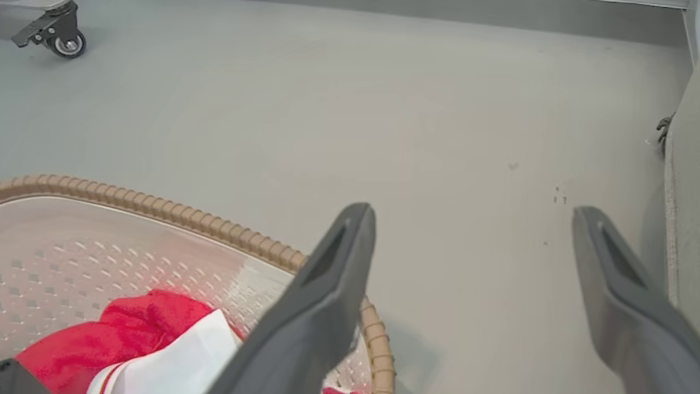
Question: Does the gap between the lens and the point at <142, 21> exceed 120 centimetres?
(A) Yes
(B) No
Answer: (B) No

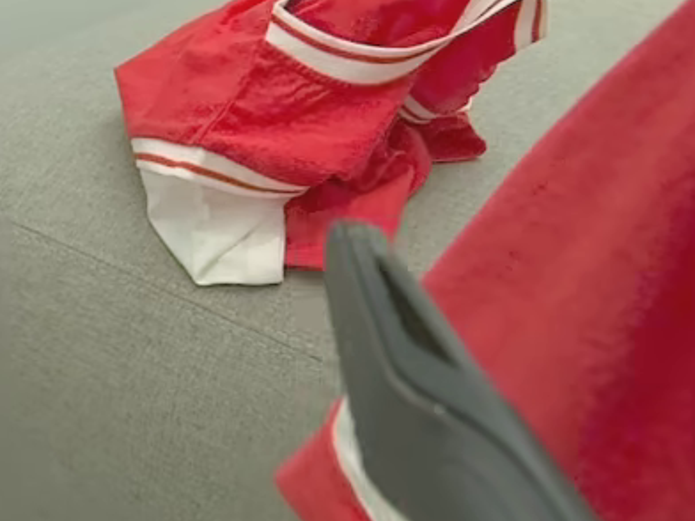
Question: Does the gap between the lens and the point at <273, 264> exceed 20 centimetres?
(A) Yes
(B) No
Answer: (A) Yes

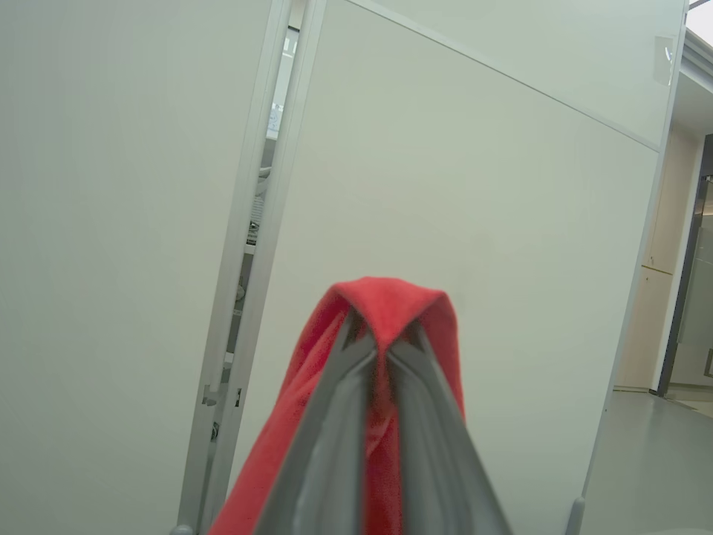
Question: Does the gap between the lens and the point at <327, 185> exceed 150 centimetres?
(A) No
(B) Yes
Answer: (A) No

